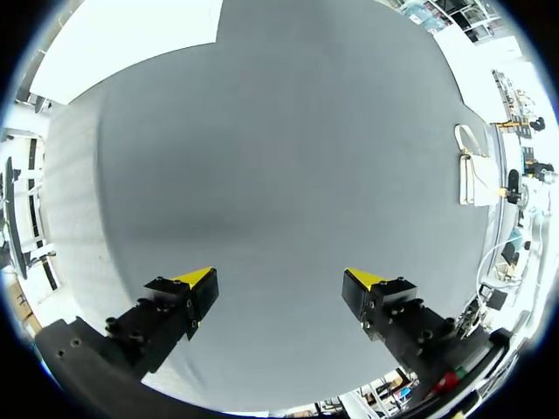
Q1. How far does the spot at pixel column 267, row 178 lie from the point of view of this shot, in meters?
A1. approx. 0.237 meters

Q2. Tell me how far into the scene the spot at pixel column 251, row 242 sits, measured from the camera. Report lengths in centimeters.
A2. approx. 24.5 centimeters

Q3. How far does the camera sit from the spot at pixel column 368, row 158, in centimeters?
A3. approx. 25.7 centimeters

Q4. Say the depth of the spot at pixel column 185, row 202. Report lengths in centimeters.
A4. approx. 22.3 centimeters

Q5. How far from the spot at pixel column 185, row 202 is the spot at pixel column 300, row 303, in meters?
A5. approx. 0.232 meters

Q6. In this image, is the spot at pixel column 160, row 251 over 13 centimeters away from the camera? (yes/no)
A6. yes

